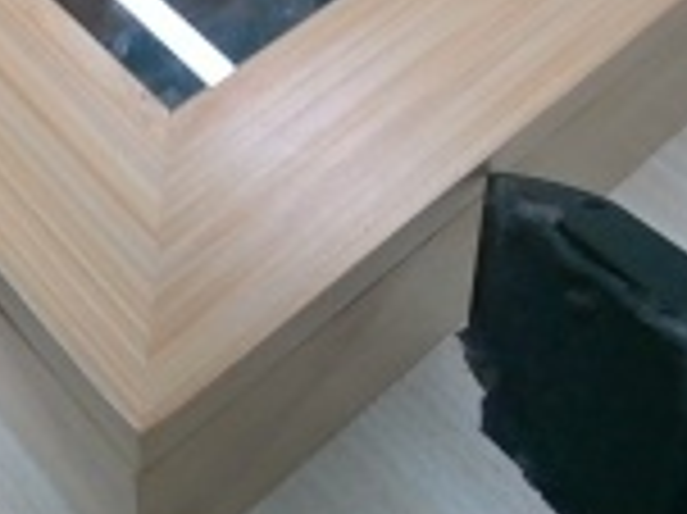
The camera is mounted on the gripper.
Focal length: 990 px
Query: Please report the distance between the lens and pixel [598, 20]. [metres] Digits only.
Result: 0.114
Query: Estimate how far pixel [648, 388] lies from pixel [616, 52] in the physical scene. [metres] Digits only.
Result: 0.046
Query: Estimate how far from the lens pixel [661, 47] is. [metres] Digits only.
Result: 0.118
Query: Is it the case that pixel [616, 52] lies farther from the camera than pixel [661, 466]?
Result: Yes.
